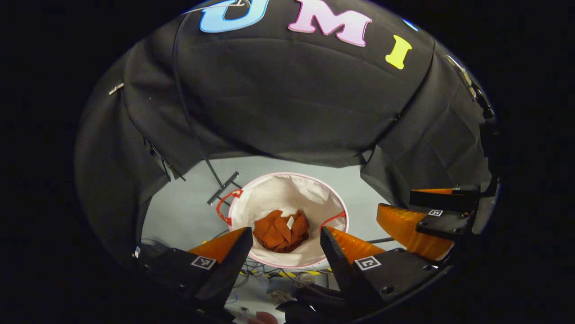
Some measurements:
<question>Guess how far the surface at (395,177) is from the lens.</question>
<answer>approximately 87.2 centimeters</answer>
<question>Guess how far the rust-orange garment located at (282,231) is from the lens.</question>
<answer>approximately 46.3 centimeters</answer>
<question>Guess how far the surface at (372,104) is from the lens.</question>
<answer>approximately 63.7 centimeters</answer>
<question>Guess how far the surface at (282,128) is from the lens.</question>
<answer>approximately 75.2 centimeters</answer>
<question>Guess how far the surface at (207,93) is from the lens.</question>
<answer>approximately 52.9 centimeters</answer>
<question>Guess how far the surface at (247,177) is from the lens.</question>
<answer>approximately 97.8 centimeters</answer>
